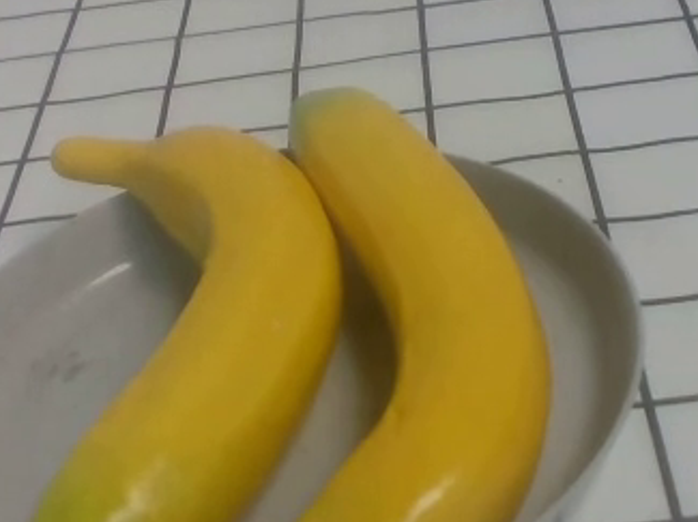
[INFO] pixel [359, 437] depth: 13.5 inches.
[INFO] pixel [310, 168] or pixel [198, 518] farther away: Pixel [310, 168].
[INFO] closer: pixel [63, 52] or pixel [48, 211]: Pixel [48, 211].
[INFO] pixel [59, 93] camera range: 21.3 inches.
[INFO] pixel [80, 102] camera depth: 21.0 inches.
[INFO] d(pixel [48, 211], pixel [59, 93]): 3.5 inches.
